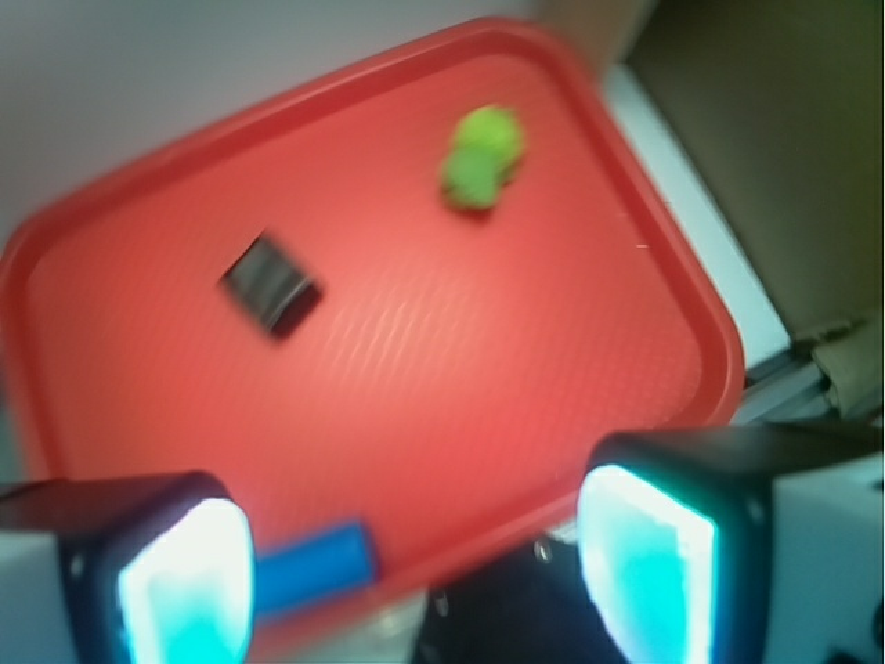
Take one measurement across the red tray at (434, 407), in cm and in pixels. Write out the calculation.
True size ≈ 30.7 cm
Edge pixels: (239, 114), (466, 567)
Size in the image = √((466 - 239)² + (567 - 114)²) = 507 px
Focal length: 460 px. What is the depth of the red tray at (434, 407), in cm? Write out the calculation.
Depth = focal length · true size / size in the image = 460 · 30.7 / 507 = 27.9 cm
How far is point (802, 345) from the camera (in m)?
0.271
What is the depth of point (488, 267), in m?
0.283
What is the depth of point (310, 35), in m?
0.267
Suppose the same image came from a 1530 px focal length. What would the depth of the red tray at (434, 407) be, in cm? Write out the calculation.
Depth = focal length · true size / size in the image = 1530 · 30.7 / 507 = 92.6 cm
